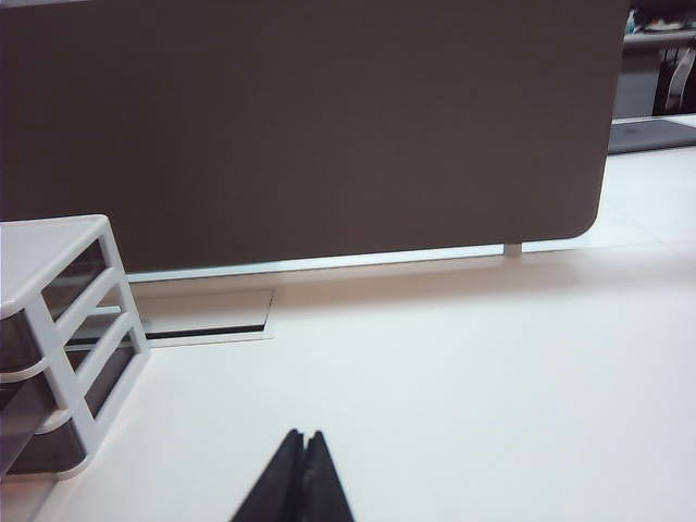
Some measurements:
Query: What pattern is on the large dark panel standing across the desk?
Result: None, it is plain
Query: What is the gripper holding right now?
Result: Nothing
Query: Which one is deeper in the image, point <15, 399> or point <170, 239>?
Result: Point <170, 239> is the farther one.
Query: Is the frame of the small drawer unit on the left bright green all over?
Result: No, the drawer unit's frame is white, not green.
